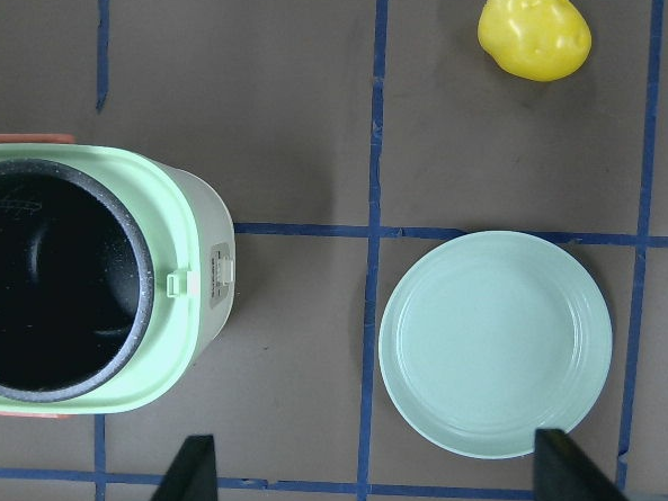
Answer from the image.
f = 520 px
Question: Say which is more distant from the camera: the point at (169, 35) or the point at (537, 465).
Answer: The point at (169, 35) sits farther back.

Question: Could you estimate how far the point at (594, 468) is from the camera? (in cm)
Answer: Somewhere near 12.2 centimeters.

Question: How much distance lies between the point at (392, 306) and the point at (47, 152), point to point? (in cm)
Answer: I get 28.7 centimeters.

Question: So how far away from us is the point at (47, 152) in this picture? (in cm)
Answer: 30.1 centimeters from the camera.

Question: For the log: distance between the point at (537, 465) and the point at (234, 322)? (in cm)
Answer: I get 36.5 centimeters.

